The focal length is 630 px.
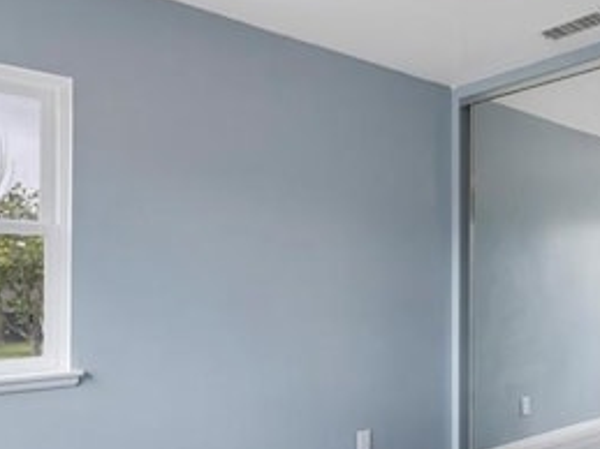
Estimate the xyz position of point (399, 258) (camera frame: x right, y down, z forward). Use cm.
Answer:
(63, 21, 383)

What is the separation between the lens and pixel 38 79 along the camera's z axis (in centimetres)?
286

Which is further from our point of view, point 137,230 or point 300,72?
point 300,72

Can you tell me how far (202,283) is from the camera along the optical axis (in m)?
3.13

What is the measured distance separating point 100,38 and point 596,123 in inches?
97.2

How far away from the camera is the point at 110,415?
2.86 metres

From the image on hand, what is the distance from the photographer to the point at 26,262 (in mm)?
2841

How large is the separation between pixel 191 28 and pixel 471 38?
140cm

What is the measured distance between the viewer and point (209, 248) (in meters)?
3.16

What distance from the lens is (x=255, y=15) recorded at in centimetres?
326

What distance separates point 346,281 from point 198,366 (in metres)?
0.96

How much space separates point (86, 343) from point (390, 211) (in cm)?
182

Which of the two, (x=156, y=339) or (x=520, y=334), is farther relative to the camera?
(x=520, y=334)

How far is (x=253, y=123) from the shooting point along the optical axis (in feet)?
11.0

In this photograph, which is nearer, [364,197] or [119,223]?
[119,223]

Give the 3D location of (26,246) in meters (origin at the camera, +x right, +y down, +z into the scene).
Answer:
(-1.06, 0.11, 2.84)

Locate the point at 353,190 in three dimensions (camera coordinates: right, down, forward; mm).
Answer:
(334, -184, 3674)

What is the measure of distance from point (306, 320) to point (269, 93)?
120 cm

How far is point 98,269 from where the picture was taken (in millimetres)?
2892

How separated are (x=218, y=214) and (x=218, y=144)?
336mm

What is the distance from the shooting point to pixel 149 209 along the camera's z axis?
303 cm
